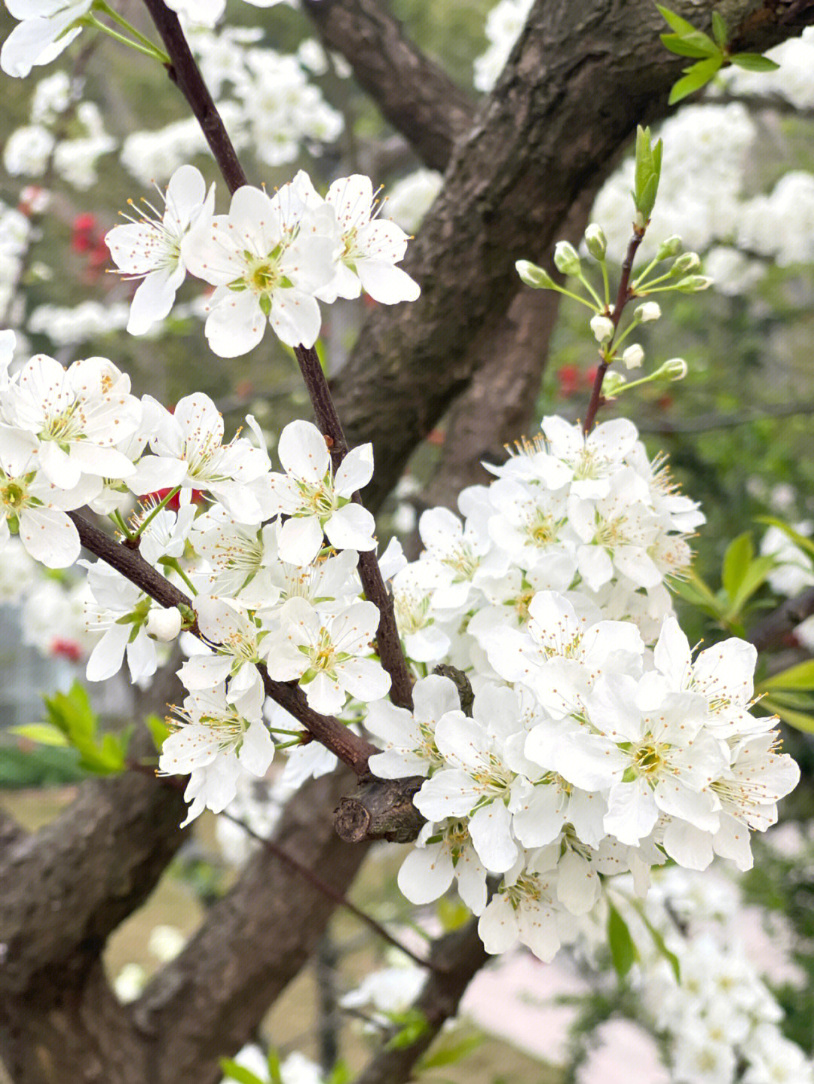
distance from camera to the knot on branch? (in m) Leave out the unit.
0.209
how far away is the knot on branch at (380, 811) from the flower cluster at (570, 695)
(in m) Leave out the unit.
0.033
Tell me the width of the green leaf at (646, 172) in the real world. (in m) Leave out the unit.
0.004
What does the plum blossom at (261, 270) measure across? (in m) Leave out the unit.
0.021
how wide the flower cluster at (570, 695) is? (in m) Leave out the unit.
0.054
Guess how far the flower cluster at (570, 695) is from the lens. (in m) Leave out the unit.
0.197
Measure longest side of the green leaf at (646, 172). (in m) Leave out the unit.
0.015
